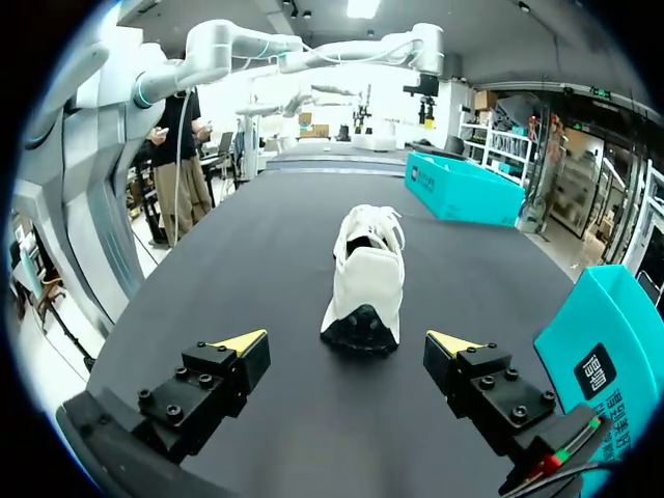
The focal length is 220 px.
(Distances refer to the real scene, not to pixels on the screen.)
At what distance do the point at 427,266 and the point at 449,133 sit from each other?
16.963 feet

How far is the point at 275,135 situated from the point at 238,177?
9.078 feet

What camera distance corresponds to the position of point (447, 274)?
1.152 ft

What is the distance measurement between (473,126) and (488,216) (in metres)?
4.51

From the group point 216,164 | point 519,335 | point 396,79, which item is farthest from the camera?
point 396,79

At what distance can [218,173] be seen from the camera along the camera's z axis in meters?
3.87

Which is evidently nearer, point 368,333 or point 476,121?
point 368,333

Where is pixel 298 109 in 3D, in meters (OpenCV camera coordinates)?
(-0.437, -1.274, 1.562)

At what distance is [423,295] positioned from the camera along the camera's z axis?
308mm

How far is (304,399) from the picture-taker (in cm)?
17.5

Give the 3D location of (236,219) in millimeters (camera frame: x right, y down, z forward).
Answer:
(-289, -92, 503)

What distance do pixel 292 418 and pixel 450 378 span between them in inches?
6.34

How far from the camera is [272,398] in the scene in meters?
0.17

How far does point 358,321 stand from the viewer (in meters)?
0.19

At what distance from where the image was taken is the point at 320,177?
0.86 m

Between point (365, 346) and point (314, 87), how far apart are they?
5.780 ft

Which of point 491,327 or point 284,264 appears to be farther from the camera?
point 284,264

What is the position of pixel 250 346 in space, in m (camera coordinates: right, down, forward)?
(-0.046, 0.043, 0.089)

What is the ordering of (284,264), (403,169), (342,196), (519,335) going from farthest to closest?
(403,169), (342,196), (284,264), (519,335)

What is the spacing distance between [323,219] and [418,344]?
0.37 metres

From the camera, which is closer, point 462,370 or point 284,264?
point 462,370

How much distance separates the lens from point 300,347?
22.8 centimetres

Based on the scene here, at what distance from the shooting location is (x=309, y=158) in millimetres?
1349
